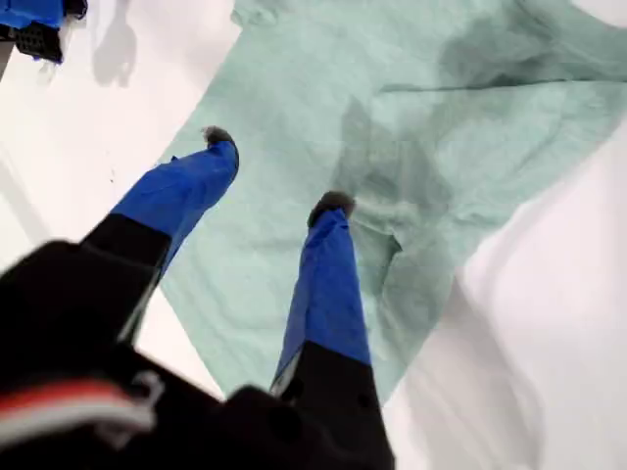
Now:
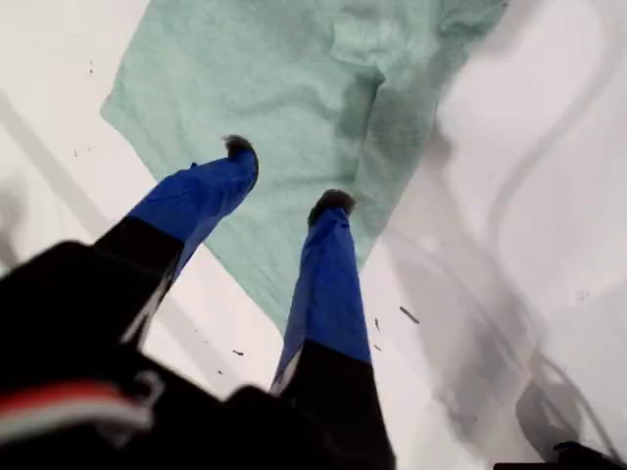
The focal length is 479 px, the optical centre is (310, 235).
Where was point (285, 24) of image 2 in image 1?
[309, 181]
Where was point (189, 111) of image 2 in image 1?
[210, 237]
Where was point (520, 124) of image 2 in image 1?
[523, 306]
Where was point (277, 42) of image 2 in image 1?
[300, 194]
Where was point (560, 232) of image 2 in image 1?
[558, 410]
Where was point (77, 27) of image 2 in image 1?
[109, 144]
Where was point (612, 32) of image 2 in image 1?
[610, 242]
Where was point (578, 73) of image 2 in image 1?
[577, 272]
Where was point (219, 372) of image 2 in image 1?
out of view
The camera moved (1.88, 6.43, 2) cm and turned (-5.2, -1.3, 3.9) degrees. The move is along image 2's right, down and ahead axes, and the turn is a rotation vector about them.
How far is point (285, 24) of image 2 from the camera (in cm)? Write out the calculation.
Match in image 1: (309, 181)
Lens distortion: small
Without the rotation = (309, 181) rotated by (5.2, 1.3, -3.9) degrees = (315, 136)
Shift in y = 136 - 24 = 112 px
Pixels from centre = 136 - 235 = -99 px
Depth = (focal length * move down - pixels from centre * move ahead) / shift = (479 * 6.43 - (-99) * 2) / 112 = (3079.97 - (-198)) / 112 = 3277.97 / 112 = 29.3 cm
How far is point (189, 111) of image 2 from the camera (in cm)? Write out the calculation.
Match in image 1: (210, 237)
Lens distortion: small
Without the rotation = (210, 237) rotated by (5.2, 1.3, -3.9) degrees = (220, 200)
Shift in y = 200 - 111 = 89 px
Pixels from centre = 200 - 235 = -35 px
Depth = (focal length * move down - pixels from centre * move ahead) / shift = (479 * 6.43 - (-35) * 2) / 89 = (3079.97 - (-70)) / 89 = 3149.97 / 89 = 35.4 cm
